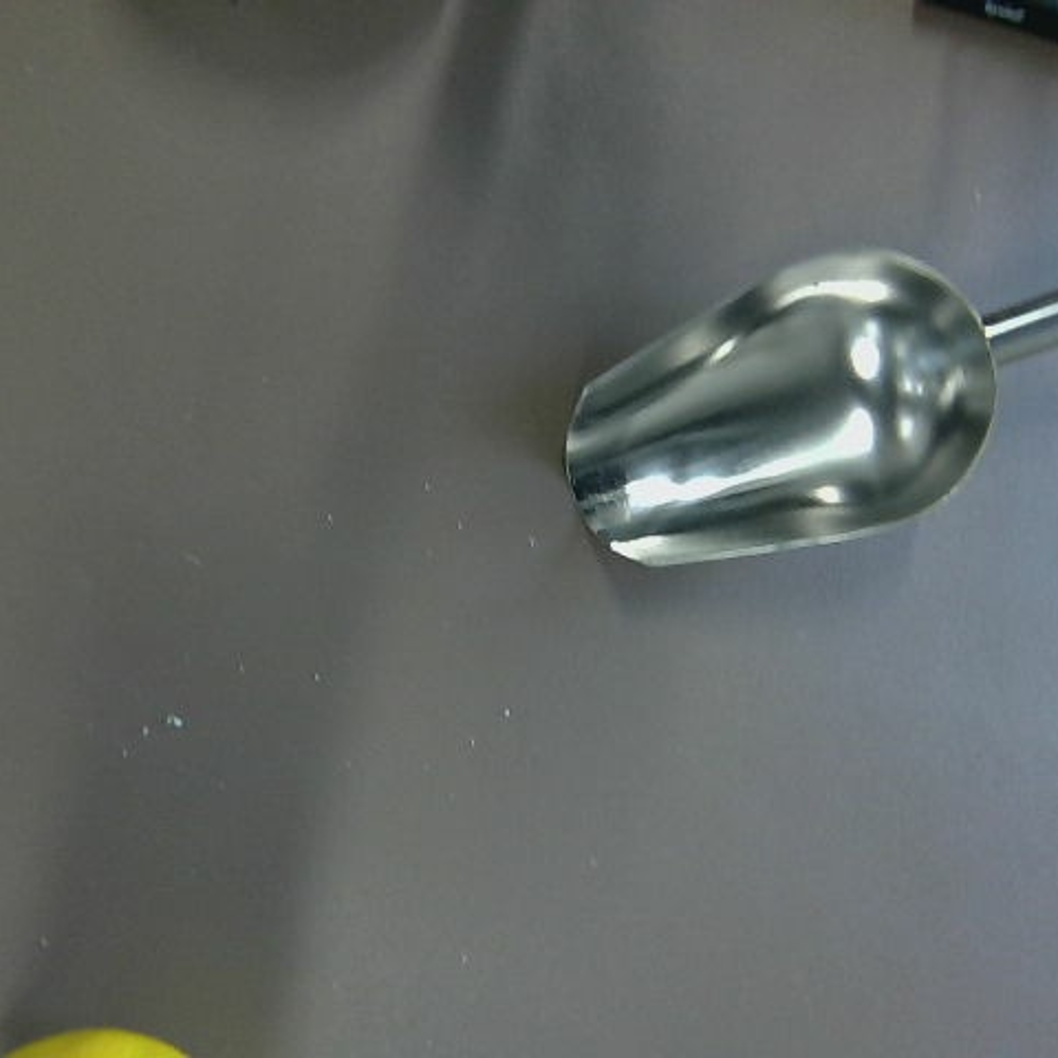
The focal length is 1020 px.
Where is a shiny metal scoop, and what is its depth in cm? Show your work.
Location: (823, 406)
Edges: (837, 255), (938, 499)
Apparent size = √((938 − 837)² + (499 − 255)²) = 264 px
Actual size ≈ 9.3 cm
Depth = focal length × actual size ÷ apparent size = 1020 × 9.3 ÷ 264 = 35.9 cm
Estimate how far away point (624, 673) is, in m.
0.376
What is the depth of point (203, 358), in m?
0.376
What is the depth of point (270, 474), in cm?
37.4
